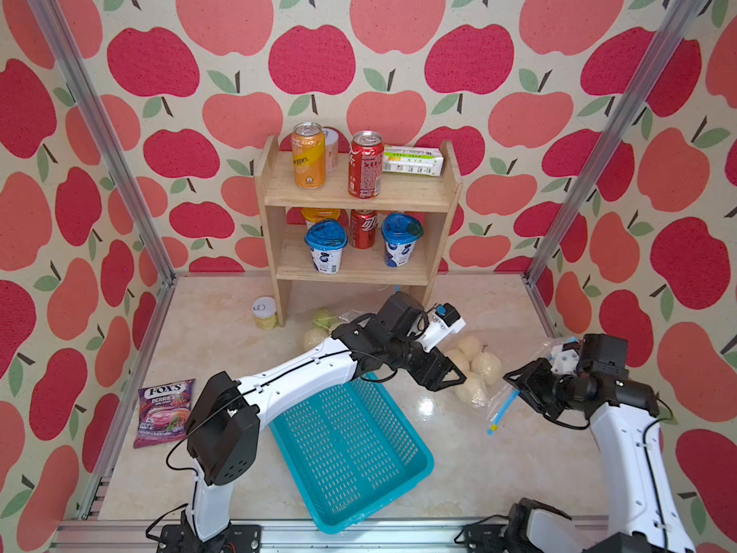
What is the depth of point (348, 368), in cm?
57.5
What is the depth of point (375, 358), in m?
0.60
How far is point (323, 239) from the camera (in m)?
0.88
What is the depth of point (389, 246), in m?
0.90
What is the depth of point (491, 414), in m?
0.79
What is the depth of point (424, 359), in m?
0.69
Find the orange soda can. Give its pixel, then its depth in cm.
(308, 172), 75.7 cm
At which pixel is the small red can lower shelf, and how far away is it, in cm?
(364, 223), 92.3 cm
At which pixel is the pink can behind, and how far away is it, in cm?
(330, 165), 82.9 cm
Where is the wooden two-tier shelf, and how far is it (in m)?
(435, 197), 0.779 m
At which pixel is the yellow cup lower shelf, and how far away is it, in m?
(311, 215), 0.925 m
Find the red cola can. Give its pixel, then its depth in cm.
(365, 167), 70.9 cm
